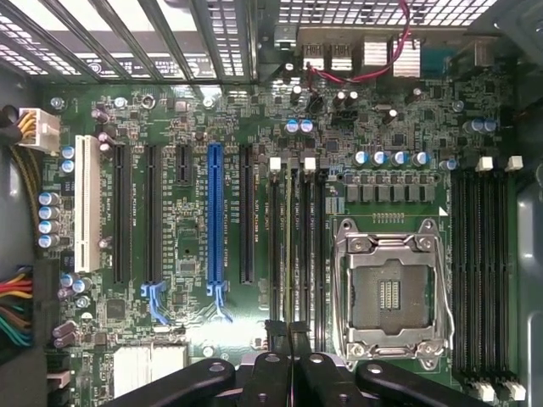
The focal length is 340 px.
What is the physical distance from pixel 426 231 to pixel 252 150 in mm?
131

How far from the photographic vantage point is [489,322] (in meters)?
0.23

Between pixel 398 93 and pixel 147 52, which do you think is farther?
pixel 398 93

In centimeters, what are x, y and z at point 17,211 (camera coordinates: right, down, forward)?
(-16.0, 0.3, 20.8)

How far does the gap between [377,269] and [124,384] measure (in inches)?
7.15

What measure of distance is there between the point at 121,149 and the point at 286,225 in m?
0.12

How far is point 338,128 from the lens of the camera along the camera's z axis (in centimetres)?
22.8

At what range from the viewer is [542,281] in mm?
216

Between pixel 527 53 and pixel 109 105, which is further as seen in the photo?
pixel 109 105

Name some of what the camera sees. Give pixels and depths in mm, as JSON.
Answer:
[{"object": "ram", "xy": [288, 246], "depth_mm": 222}, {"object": "processor socket", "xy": [389, 292], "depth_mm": 225}, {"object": "motherboard", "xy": [247, 118], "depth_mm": 227}]

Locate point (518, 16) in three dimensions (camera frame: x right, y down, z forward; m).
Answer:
(0.129, -0.099, 0.172)

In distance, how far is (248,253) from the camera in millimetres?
223

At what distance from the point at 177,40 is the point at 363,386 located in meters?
0.17

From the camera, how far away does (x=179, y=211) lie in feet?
0.74

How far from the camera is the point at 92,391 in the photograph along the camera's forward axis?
221mm

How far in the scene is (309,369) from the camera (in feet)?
0.31

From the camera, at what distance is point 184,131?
0.23m
